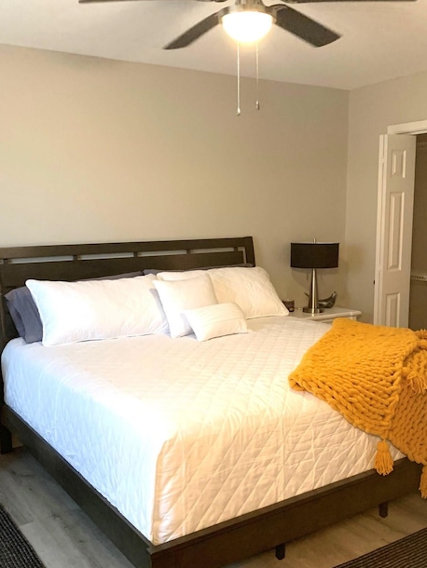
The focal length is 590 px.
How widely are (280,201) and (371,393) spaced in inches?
103

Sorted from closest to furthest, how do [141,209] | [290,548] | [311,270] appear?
1. [290,548]
2. [141,209]
3. [311,270]

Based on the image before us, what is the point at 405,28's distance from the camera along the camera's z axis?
3.34m

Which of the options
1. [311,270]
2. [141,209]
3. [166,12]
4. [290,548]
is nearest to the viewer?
[290,548]

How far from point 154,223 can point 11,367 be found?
4.65 ft

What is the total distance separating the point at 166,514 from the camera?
6.31ft

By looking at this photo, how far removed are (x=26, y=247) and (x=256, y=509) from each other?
2260mm

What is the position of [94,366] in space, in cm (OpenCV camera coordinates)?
(-56, 39, 278)

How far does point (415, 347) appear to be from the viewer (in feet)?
8.95

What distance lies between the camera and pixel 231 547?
2063 mm

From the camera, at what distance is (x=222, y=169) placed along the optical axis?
14.6ft

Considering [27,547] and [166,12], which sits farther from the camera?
[166,12]

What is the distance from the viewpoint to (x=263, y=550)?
7.07 feet

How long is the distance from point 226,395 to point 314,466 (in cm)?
45

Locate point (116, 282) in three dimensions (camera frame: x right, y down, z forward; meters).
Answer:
(-0.59, -0.01, 3.62)

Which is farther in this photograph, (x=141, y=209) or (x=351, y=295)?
(x=351, y=295)

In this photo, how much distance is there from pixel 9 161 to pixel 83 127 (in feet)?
1.72

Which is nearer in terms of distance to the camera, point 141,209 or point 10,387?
point 10,387

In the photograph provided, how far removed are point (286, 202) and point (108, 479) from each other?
3.12 m

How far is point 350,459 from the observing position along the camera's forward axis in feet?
7.90

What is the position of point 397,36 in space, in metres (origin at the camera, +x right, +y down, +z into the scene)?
(1.05, -1.40, 3.50)

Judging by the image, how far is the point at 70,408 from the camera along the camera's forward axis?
2.54 meters

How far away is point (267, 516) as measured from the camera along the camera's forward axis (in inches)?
84.3
